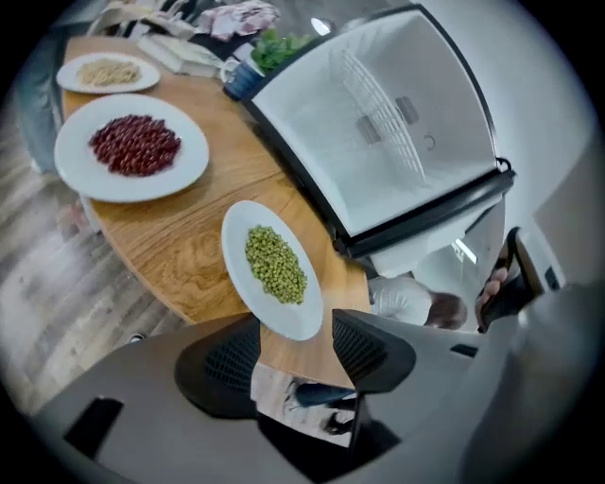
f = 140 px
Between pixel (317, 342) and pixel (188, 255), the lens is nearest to pixel (188, 255).
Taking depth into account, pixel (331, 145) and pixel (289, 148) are 21.7 cm apart.
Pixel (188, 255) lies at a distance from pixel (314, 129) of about 48.0 cm.
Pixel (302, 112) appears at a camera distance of 35.3 cm.
